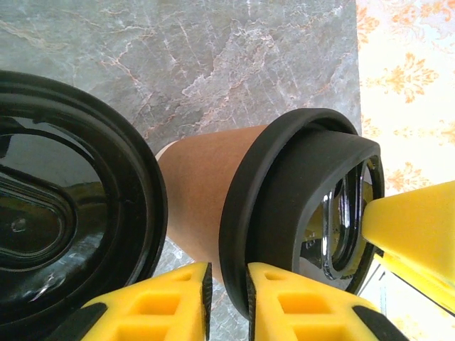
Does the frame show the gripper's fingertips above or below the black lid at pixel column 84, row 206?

below

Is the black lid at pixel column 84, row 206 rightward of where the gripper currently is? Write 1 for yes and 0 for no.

0

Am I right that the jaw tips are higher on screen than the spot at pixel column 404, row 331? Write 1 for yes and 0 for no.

1

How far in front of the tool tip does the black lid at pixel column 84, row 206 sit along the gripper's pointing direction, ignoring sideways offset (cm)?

1.8 cm

